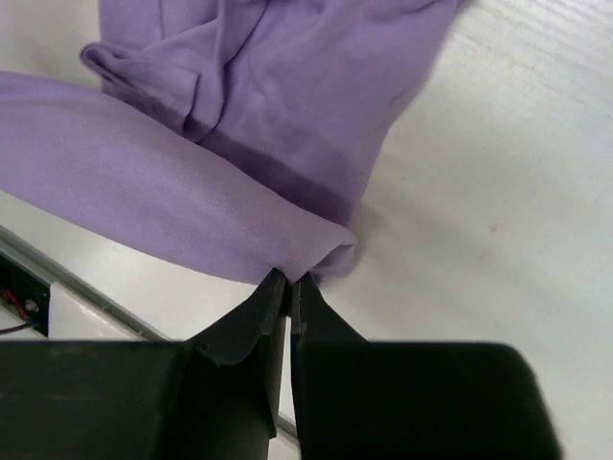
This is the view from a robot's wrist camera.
Prompt: delta depth the point at (379, 301) vs the point at (477, 32)? Answer in a sentence.
Response: Along the optical axis, the point at (379, 301) is offset behind the point at (477, 32) by 0.100 m.

Prompt: Estimate depth: the point at (444, 320). Answer in a sentence.
Response: From where the picture was taken, the point at (444, 320) is about 0.283 m away.

Prompt: Which one is closer to the lens, the point at (230, 284) or the point at (452, 241), in this image? Answer in a sentence.
Response: Measured from the camera, the closer of the point at (230, 284) and the point at (452, 241) is the point at (452, 241).

Prompt: I'm wondering how far the point at (201, 294) is from the point at (230, 284). Answer in a sentence.
Response: The vector from the point at (230, 284) to the point at (201, 294) has a length of 0.040 m.

Prompt: What depth would a depth sensor at the camera report for the point at (562, 185)? Answer in a sentence.
Response: The estimated depth of the point at (562, 185) from the camera is 0.215 m.

Prompt: If I'm looking through this camera, how far away is the point at (201, 294)? Answer in a sentence.
Response: Along the camera's viewing axis, the point at (201, 294) is 0.363 m out.

Prompt: Distance from the point at (562, 185) to the point at (452, 241)? Answer in a sentence.
Response: In the real scene, the point at (452, 241) and the point at (562, 185) are separated by 0.071 m, point to point.

Prompt: Say how far the point at (477, 32) is from the point at (379, 301). Answer in a sentence.
Response: The 3D distance between the point at (477, 32) and the point at (379, 301) comes to 0.190 m.

